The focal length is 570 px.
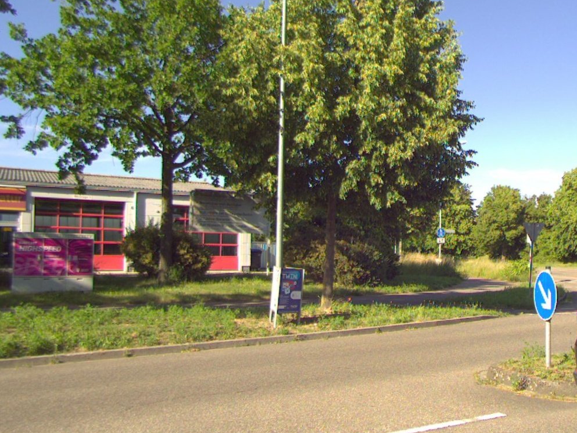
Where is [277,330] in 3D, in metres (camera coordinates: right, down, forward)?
(-0.18, 2.07, 10.90)

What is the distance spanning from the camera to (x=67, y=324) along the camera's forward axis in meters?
10.7

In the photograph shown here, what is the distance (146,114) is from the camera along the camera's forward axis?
21681mm

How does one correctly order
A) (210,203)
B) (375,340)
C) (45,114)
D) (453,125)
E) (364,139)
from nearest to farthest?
(375,340) < (364,139) < (453,125) < (45,114) < (210,203)

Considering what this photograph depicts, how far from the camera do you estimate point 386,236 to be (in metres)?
28.2

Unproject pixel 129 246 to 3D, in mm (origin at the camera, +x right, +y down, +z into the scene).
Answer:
(-5199, 982, 20374)

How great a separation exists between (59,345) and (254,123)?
19.6ft

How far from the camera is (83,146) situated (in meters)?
21.7

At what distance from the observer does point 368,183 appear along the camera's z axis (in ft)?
43.6

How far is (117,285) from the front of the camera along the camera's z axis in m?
18.4

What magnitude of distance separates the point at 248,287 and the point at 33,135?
739 cm

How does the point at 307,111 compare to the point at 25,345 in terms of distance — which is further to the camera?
the point at 307,111

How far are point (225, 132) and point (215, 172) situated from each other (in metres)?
10.0

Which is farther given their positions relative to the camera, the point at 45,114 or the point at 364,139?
the point at 45,114

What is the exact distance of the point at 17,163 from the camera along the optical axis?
1431 inches

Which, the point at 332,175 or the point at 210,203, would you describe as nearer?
the point at 332,175

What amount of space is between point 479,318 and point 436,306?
5.13 ft

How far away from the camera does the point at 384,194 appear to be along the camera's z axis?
42.1 feet

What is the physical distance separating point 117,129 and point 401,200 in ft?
29.1

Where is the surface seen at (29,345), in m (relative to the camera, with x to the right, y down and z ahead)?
(-3.84, 1.89, 9.39)

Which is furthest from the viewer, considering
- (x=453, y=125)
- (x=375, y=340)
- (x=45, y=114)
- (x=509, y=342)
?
(x=45, y=114)

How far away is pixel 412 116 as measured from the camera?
1261 cm

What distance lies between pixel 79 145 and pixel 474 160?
14328mm
